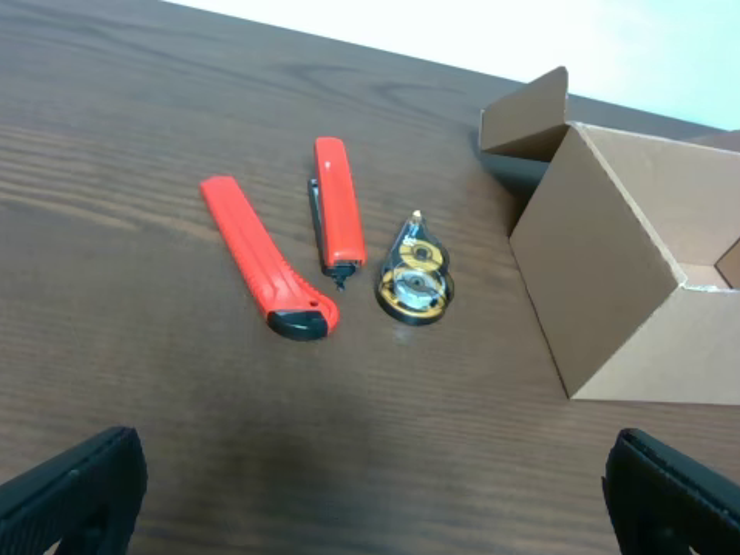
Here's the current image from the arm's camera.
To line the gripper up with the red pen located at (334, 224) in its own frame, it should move 0.9 inches to the left and 1.1 inches down.
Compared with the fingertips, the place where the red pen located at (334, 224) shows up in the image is higher.
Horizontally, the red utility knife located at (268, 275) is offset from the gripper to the left.
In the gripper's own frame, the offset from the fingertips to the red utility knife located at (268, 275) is 2.2 inches to the left, 1.9 inches down and 7.1 inches forward.
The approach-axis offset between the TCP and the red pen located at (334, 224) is 8.2 inches.
